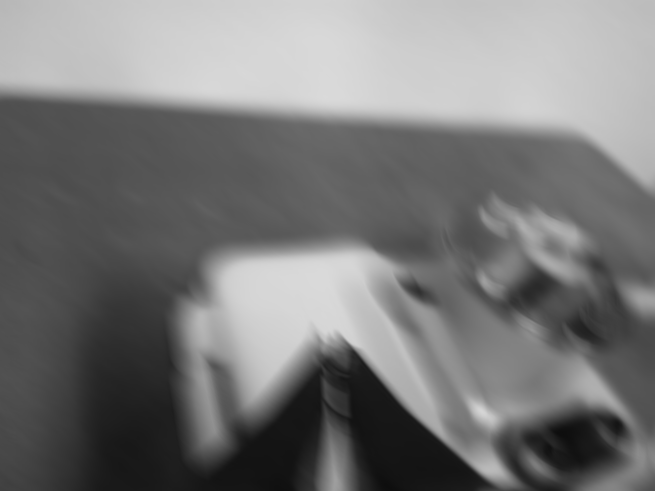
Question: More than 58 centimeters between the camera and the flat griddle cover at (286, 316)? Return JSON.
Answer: {"value": false}

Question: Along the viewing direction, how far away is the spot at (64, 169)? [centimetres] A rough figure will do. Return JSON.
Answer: {"value_cm": 51}

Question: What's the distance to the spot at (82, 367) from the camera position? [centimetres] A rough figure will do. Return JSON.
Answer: {"value_cm": 37}

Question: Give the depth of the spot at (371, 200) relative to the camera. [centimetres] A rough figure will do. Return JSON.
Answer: {"value_cm": 64}

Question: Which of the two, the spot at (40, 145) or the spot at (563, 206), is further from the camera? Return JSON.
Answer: {"value": "spot at (563, 206)"}

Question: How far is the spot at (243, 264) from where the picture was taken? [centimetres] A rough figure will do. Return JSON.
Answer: {"value_cm": 38}

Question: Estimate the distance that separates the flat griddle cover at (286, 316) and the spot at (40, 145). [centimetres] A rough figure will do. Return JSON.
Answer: {"value_cm": 38}

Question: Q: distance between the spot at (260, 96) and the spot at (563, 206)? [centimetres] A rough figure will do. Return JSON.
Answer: {"value_cm": 52}

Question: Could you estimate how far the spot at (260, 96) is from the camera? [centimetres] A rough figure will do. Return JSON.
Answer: {"value_cm": 71}

